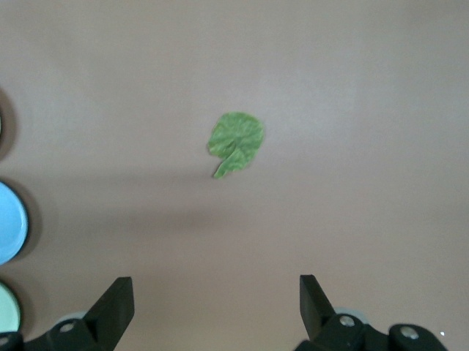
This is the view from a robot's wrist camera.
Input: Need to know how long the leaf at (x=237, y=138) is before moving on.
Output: 5.7 in
